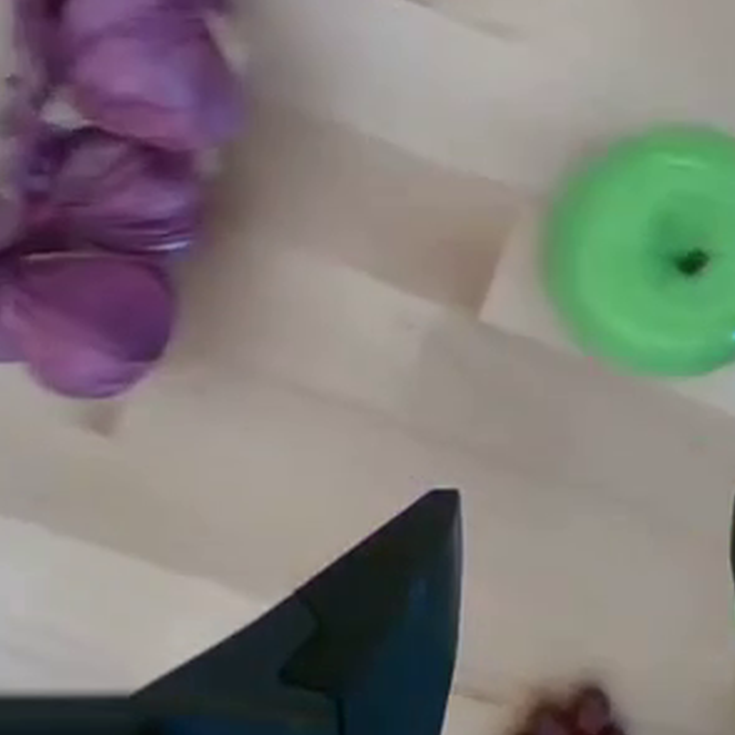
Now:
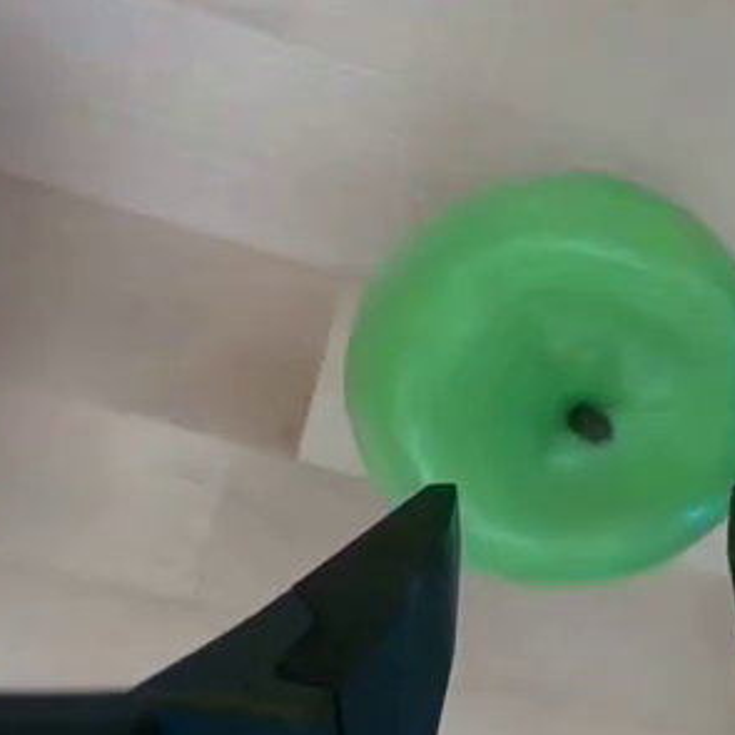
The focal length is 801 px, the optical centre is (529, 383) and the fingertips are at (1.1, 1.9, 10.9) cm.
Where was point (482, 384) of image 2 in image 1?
[634, 241]
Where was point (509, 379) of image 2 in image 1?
[644, 237]
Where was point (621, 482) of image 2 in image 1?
[711, 302]
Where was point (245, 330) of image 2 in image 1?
[456, 229]
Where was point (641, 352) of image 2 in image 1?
[723, 227]
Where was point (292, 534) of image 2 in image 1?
[469, 370]
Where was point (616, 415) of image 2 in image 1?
[705, 261]
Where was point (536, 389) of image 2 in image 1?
[660, 244]
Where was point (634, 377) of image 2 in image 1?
[718, 241]
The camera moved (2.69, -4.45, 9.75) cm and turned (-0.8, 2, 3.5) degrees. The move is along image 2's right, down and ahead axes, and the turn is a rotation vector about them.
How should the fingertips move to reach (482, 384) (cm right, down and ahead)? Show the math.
Match in image 1: (634, 241)
Lens distortion: small
Without the rotation = (634, 241) rotated by (0.8, -2, -3.5) degrees = (597, 225)
Parallax in y = 225 − 384 = -159 px
Pixels from centre = 225 − 383 = -158 px
Depth = (focal length × move down − pixels from centre × move ahead) / parallax = (801 × (-4.45) − (-158) × 9.75) / (-159) = (-3564.45 − (-1540.5)) / (-159) = -2023.95 / (-159) = 12.7 cm
Right of the camera = (x − centre x) × depth / focal length = (482 − 529) × 12.7 / 801 = -0.7 cm
Down from the camera = (y − centre y) × depth / focal length = (384 − 383) × 12.7 / 801 = 0.0 cm
Offset = (right, down, depth) − fingertips = (-0.7, 0.0, 12.7) − (1.1, 1.9, 10.9) = (-1.8, -1.9, 1.8) cm
Would the fingertips close on that exact spot? no
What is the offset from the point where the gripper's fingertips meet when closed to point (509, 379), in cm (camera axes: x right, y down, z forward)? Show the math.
Match in image 1: (644, 237)
Lens distortion: small
Without the rotation = (644, 237) rotated by (0.8, -2, -3.5) degrees = (606, 220)
Parallax in y = 220 − 379 = -159 px
Pixels from centre = 220 − 383 = -163 px
Depth = (focal length × move down − pixels from centre × move ahead) / parallax = (801 × (-4.45) − (-163) × 9.75) / (-159) = (-3564.45 − (-1589.25)) / (-159) = -1975.2 / (-159) = 12.4 cm
Right of the camera = (x − centre x) × depth / focal length = (509 − 529) × 12.4 / 801 = -0.3 cm
Down from the camera = (y − centre y) × depth / focal length = (379 − 383) × 12.4 / 801 = -0.1 cm
Offset = (right, down, depth) − fingertips = (-0.3, -0.1, 12.4) − (1.1, 1.9, 10.9) = (-1.4, -2.0, 1.5) cm
Would the fingertips close on that exact spot? no
